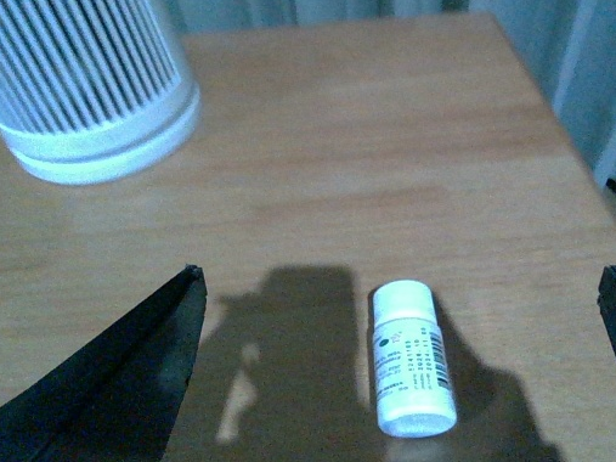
Question: Give me a length estimate for the bottle @ x=408, y=372. Measure in inches. Number only.
Answer: 2.3

Question: Tell me how far into the scene the bottle @ x=408, y=372 sits, measured from the camera. Measure in inches. Number only.
Answer: 6.9

Question: How wide does the hand have to open to take the bottle @ x=408, y=372 (inches)? Number only.
Answer: 1.1

